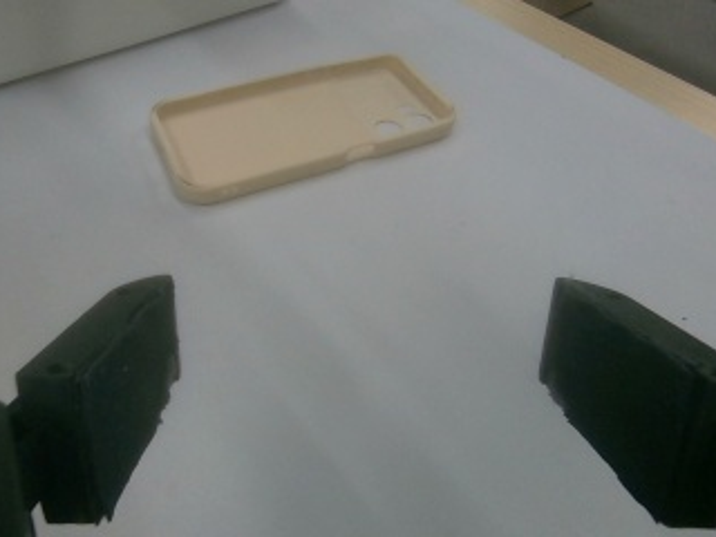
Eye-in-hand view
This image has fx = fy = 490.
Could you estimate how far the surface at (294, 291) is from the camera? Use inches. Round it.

Estimated at 8 in.

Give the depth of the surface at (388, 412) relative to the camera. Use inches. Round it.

About 7 in from the camera.

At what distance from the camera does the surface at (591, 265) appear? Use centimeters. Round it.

25 cm or so.

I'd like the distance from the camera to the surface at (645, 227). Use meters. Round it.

About 0.27 m.

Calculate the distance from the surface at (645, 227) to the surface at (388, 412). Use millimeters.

I'd say 178 mm.

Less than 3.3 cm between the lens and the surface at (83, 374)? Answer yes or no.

No

